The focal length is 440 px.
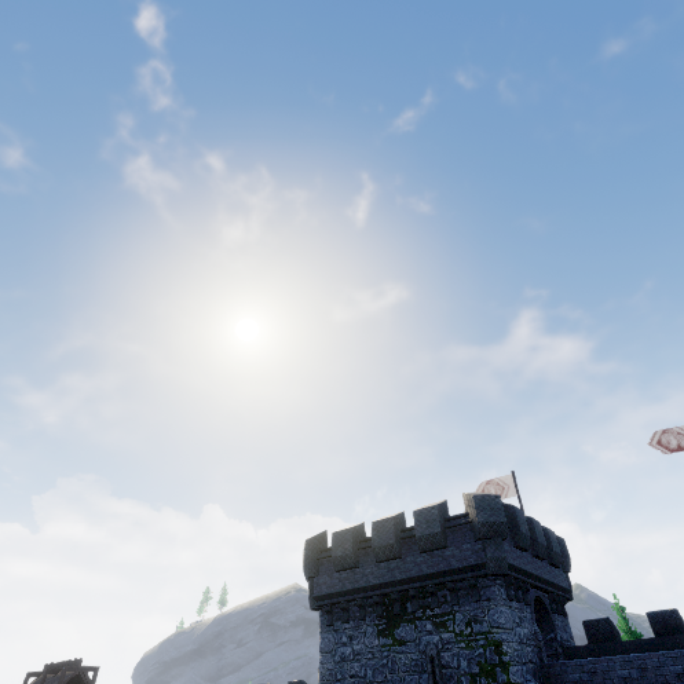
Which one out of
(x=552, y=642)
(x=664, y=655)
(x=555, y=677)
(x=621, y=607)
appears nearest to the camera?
(x=664, y=655)

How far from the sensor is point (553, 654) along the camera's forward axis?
72.1 ft

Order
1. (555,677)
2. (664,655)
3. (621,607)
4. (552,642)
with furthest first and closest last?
(621,607) → (552,642) → (555,677) → (664,655)

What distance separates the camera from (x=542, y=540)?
76.7ft

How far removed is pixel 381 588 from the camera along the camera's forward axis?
22006 millimetres

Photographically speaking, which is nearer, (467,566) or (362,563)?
(467,566)

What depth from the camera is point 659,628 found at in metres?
20.3

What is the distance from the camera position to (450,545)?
67.9 ft

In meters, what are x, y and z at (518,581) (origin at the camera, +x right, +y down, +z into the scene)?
(8.12, 10.83, 20.27)

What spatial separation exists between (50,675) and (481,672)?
43.5 m

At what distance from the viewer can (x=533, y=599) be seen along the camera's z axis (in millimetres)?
21498

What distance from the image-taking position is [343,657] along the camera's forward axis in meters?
22.1

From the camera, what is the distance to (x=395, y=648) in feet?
67.9

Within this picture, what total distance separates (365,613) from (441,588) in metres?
4.23

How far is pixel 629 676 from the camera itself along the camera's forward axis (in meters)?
17.3

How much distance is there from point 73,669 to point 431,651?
3724 cm

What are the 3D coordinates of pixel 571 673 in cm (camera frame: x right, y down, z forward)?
(952, 1352, 1844)

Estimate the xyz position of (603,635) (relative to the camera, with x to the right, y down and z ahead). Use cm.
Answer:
(1279, 1416, 2157)

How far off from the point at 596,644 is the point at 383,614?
399 inches

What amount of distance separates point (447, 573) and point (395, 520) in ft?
11.4

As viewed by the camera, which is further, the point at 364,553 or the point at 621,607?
the point at 621,607

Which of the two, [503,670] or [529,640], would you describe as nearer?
[503,670]

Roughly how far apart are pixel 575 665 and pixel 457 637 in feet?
15.8
